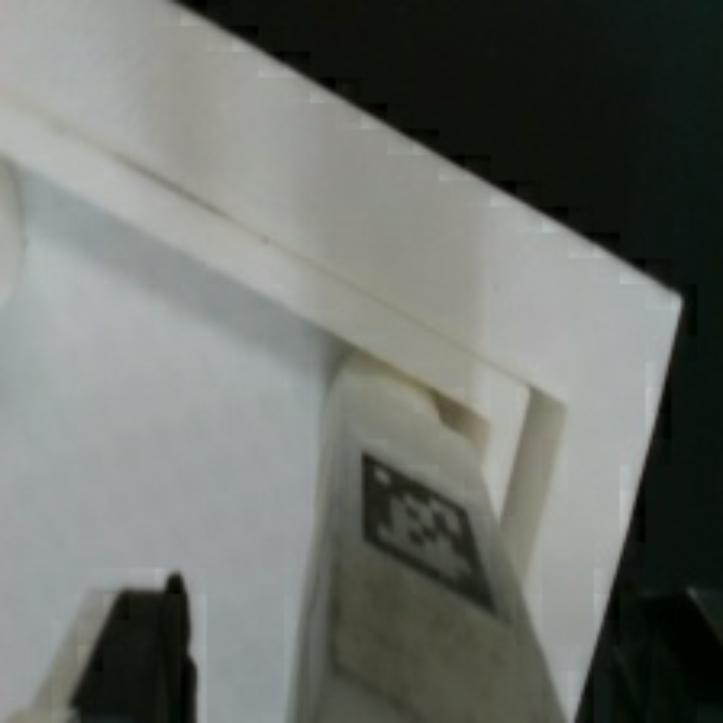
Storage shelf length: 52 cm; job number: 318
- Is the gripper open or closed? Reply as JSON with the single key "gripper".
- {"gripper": "open"}
- ok so the spot at <534, 246> and the spot at <56, 385>, which one is further away from the camera in this shot
Use a full sentence.
- Ranking the spot at <534, 246> and the spot at <56, 385> by depth, the farther comes out as the spot at <56, 385>.
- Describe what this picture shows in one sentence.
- A close, blurry view shows a pale piece with a square black-and-white marker on it, near the corner of a white raised frame against a dark background.
- What's the camera's distance to the point at <421, 534>? Use a full sentence.
- The depth of the point at <421, 534> is 8.2 cm.
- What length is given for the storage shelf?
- 52 cm
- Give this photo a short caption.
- Marked pale part near white frame corner
